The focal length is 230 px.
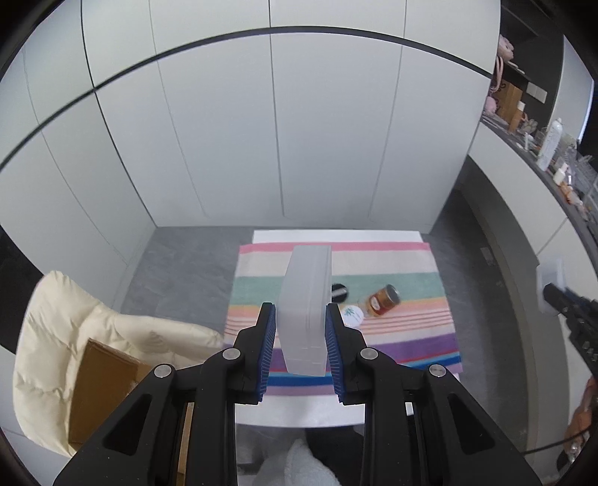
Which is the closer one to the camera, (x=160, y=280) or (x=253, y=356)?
(x=253, y=356)

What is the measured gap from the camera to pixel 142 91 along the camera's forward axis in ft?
2.103

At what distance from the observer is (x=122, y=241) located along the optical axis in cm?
103.6

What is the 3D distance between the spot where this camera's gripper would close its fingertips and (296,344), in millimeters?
27

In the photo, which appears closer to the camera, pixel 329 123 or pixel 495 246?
pixel 329 123

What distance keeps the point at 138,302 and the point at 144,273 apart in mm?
192

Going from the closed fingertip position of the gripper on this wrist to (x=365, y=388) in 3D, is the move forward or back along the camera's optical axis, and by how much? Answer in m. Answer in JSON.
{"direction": "back", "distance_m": 0.066}

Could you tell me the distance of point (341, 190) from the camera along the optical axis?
109.0cm

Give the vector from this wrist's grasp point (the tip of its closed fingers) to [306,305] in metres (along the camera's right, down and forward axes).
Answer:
(0.006, -0.004, 0.001)

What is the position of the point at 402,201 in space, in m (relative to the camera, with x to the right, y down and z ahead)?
(0.556, -0.274, 1.105)

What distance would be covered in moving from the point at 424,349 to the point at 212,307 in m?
0.922

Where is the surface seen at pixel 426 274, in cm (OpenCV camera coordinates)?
(38.0, 6.4, 59.8)

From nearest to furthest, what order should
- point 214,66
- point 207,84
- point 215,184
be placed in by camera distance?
point 214,66, point 207,84, point 215,184

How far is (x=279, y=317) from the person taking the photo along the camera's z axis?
0.130 meters

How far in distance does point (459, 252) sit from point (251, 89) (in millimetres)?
1435

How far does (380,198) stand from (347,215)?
20.9 centimetres

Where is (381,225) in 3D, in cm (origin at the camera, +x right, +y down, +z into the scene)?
(49.1, -16.0, 126.7)

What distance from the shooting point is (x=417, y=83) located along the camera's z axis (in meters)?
0.609

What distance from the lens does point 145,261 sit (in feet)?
3.938

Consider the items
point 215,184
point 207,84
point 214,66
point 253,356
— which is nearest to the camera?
point 253,356

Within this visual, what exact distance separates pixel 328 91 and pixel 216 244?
3.226 ft

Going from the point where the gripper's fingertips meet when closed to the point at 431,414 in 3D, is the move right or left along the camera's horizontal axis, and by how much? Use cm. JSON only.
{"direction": "right", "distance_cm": 4.1}

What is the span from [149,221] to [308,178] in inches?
42.19

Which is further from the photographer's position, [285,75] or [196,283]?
[196,283]

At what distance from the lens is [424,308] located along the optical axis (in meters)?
0.536

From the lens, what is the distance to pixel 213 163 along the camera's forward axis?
3.245 feet

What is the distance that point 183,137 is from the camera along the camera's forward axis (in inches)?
34.09
